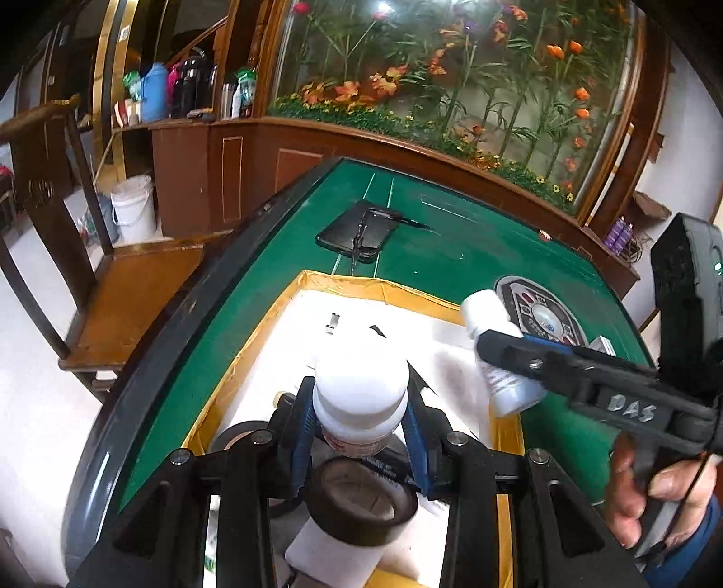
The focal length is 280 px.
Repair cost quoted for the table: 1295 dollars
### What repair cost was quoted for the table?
1295 dollars

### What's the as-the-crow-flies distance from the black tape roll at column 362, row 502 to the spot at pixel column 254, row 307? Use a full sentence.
The distance separating the black tape roll at column 362, row 502 and the spot at pixel column 254, row 307 is roughly 17.9 cm.

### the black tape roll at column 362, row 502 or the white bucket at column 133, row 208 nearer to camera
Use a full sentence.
In the depth comparison of the black tape roll at column 362, row 502 and the white bucket at column 133, row 208, the closer one is the black tape roll.

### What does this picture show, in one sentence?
Two black grippers are holding white bottles over a box of assorted items on a green table in an indoor room.

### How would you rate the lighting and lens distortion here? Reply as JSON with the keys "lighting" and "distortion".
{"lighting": "bright", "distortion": "strong wide-angle curvature"}

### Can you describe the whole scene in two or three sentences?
A black gripper holds a white bottle above a shallow, yellow-edged box containing rolls of tape and other items, on a green table with a dark rim. Another gripper, held by a person at the right, grasps a second white bottle. Behind the table are a wooden chair, a wood-panelled counter and a large glass-fronted display of plants and orange flowers.

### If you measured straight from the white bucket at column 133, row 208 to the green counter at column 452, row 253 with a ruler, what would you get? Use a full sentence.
Taking depth into account, the white bucket at column 133, row 208 and the green counter at column 452, row 253 are 174.2 cm apart.

